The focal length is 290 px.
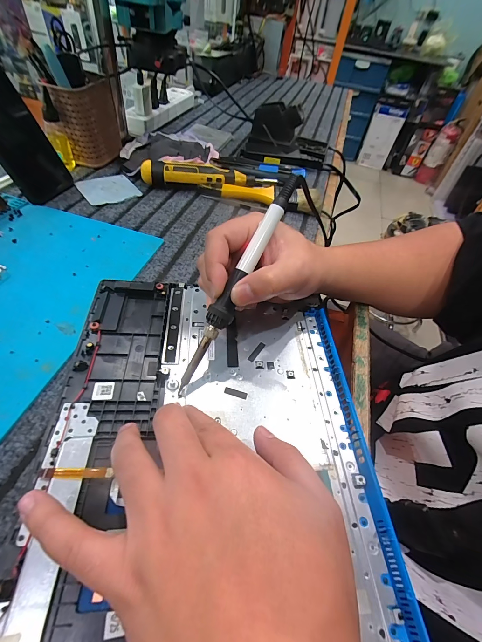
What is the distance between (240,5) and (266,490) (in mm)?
1518

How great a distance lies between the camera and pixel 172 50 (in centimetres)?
47.9

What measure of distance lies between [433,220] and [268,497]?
1424 mm

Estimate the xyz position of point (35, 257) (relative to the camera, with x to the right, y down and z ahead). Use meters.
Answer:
(-0.234, -0.072, 0.331)

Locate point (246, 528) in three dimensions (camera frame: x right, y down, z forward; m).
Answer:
(0.002, 0.086, 0.121)

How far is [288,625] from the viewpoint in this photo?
0.334 ft

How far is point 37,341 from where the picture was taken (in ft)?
0.86

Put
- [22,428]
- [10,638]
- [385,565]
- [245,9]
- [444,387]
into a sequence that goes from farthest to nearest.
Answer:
[245,9]
[444,387]
[22,428]
[385,565]
[10,638]

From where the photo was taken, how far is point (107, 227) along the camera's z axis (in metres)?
0.38

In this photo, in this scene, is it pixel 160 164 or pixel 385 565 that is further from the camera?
pixel 160 164

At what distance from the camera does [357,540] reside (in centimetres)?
19.3

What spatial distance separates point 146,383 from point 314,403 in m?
0.14

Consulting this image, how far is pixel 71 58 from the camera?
0.43m

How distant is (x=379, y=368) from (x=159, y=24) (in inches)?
23.87

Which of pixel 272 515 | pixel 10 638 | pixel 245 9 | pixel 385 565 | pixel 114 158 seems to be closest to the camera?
pixel 272 515

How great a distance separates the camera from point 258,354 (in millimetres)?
278

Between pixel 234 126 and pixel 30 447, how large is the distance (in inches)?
30.40

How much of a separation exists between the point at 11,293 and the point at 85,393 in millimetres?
148

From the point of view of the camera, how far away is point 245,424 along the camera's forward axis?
0.23 metres

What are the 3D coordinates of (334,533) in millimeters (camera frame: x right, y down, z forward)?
(43, 97, 133)

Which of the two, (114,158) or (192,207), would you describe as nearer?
(192,207)

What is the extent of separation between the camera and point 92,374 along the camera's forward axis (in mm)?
246

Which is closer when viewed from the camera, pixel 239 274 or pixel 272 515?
pixel 272 515
